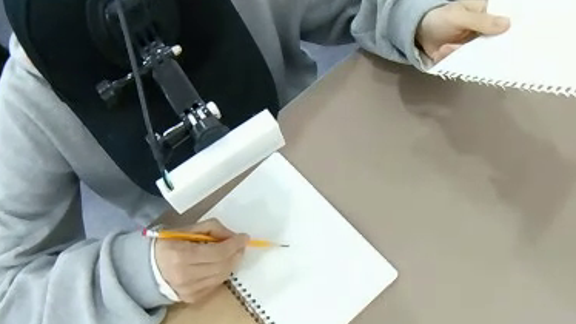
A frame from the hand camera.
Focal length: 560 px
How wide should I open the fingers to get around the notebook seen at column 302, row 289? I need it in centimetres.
Around 14.5 centimetres.
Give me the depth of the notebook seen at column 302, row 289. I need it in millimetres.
Around 596 millimetres.
